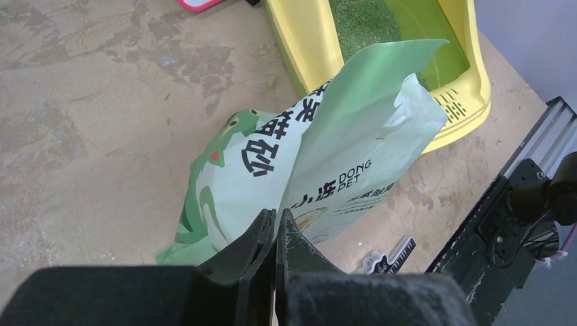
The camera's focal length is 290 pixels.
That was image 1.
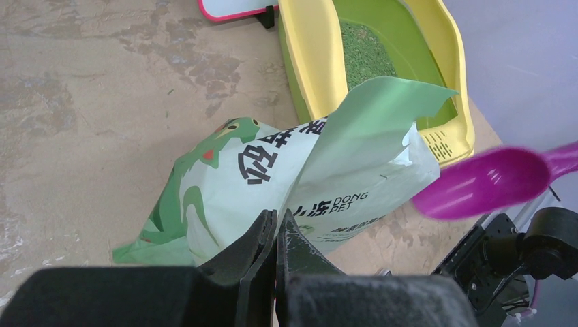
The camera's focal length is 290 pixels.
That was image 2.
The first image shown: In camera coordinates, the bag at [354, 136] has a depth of 6.2 in.
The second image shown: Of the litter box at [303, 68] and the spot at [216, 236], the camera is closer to the spot at [216, 236].
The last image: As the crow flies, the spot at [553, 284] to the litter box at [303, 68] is 23.4 in.
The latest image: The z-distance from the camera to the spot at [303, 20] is 15.0 in.
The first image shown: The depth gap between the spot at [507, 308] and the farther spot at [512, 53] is 7.1 in.
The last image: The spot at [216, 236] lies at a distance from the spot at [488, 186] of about 10.2 in.
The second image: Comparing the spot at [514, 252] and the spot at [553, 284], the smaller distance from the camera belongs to the spot at [514, 252].
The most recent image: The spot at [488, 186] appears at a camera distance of 11.2 in.
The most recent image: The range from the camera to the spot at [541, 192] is 10.3 in.
